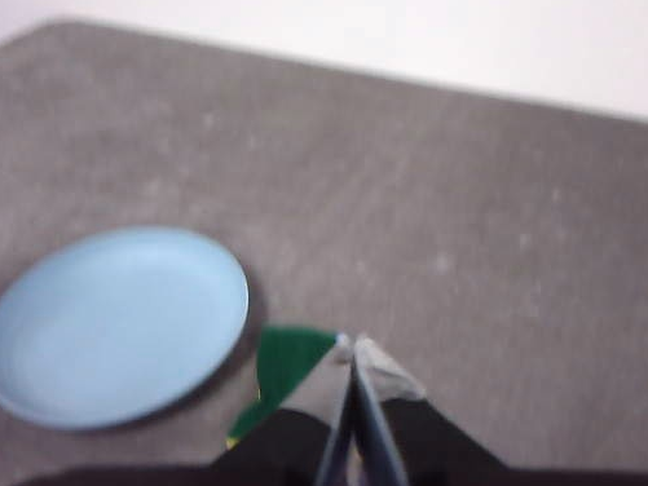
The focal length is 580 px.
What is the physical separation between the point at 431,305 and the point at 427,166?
0.670 feet

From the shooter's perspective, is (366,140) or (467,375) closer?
(467,375)

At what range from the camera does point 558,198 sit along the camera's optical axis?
59.0 cm

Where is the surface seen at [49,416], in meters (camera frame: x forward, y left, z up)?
(0.418, 0.190, -0.121)

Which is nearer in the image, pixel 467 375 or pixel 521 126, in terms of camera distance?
pixel 467 375

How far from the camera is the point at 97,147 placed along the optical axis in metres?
0.692

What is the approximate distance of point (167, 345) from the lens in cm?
46.7

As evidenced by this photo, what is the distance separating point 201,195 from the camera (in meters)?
0.618

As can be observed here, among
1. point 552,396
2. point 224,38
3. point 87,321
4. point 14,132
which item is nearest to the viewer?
point 552,396

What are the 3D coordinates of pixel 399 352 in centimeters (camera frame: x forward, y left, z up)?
(46.0, -6.0, -8.7)

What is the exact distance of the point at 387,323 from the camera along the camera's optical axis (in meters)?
0.481

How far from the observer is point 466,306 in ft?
1.610

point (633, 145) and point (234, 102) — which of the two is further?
point (234, 102)

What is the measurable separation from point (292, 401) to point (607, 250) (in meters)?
0.508

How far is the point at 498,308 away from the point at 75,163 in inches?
19.07

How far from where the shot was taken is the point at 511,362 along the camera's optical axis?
1.468 feet

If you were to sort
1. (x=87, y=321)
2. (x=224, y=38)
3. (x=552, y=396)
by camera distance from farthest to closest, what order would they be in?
(x=224, y=38) → (x=87, y=321) → (x=552, y=396)

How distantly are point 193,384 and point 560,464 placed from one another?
25.9 cm

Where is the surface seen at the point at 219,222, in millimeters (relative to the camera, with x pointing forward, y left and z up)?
(584, 104, 20)

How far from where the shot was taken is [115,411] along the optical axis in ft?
1.393

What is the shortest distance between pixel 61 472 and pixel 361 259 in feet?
0.939

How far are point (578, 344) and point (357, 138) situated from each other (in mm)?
348

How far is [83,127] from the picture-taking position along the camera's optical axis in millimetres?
728
